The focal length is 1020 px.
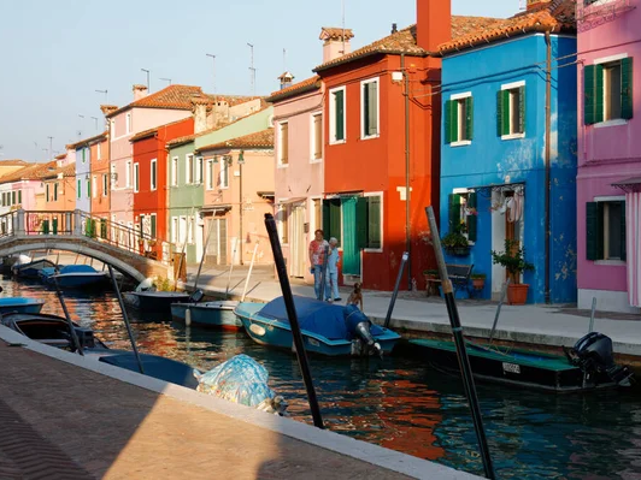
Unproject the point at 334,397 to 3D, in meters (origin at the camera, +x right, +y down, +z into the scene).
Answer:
(0.21, 2.38, 15.32)

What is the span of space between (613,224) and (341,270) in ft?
33.5

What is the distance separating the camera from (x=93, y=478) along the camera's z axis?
6.33 m

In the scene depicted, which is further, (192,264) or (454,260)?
(192,264)

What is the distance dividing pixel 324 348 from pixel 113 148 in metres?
40.5

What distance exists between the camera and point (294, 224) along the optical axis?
32.8 meters

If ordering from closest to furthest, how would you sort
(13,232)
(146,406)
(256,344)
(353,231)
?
(146,406)
(256,344)
(353,231)
(13,232)

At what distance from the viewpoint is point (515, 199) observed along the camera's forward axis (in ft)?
73.7

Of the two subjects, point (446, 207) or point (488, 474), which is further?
point (446, 207)

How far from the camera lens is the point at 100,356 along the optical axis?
14622mm

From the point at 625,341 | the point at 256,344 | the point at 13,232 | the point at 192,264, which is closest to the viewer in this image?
the point at 625,341

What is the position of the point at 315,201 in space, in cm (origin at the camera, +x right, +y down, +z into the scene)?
(-17, -118, 3116)

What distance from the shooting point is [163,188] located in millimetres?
49410

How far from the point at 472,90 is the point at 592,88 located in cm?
440

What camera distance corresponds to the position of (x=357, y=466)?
6567 millimetres

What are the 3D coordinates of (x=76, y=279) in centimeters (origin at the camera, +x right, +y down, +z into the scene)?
(-986, 161, 4100)

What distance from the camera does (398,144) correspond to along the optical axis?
26.8 m

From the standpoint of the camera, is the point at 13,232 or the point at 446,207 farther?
the point at 13,232

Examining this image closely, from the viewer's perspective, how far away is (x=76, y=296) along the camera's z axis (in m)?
38.4

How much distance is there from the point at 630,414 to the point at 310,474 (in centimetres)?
824

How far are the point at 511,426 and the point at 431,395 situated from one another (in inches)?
97.7

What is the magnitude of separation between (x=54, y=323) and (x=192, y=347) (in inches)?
179

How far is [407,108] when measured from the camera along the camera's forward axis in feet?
87.4
